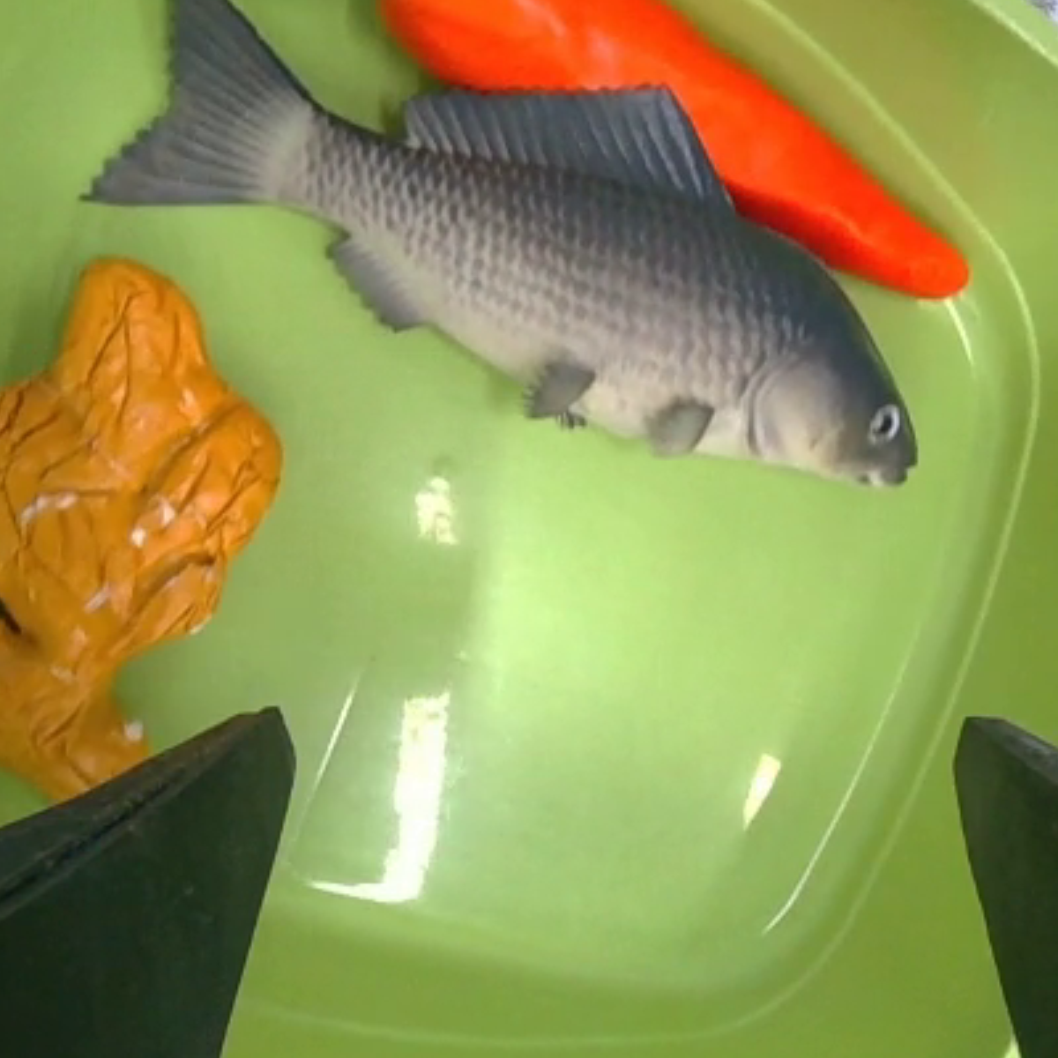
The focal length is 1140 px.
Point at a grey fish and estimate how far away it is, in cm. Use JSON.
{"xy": [548, 236], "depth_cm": 26.2}
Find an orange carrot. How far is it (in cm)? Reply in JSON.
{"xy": [517, 19], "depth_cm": 25.0}
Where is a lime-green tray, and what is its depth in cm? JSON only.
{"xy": [625, 998], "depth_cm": 31.6}
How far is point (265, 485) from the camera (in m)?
0.26
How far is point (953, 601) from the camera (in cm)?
34.3
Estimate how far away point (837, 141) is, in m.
0.30
